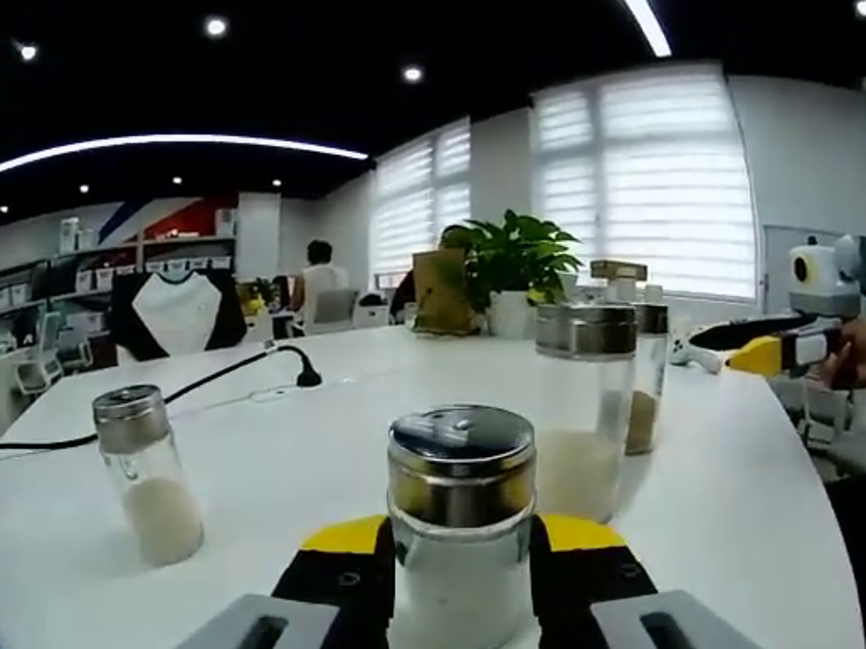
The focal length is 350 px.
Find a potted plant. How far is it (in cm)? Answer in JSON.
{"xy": [515, 261], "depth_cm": 90.6}
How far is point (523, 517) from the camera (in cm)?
9.3
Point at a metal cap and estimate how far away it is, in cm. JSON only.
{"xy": [572, 332], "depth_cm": 15.7}
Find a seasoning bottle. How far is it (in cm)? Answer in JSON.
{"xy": [459, 459], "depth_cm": 8.4}
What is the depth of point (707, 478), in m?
0.208
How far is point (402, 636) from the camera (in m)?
0.106
